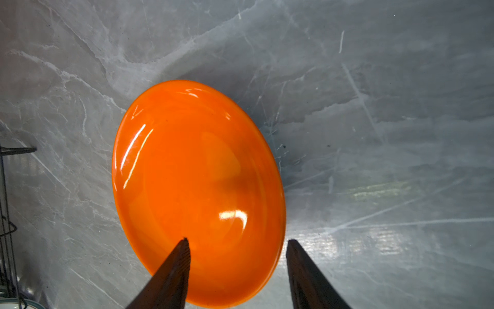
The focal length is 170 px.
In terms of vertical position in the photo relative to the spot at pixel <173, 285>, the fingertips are further up.
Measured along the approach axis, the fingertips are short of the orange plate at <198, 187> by 5.1 cm.
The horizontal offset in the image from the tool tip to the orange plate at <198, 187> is 3.3 cm left.
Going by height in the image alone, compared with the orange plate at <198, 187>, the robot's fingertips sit lower.
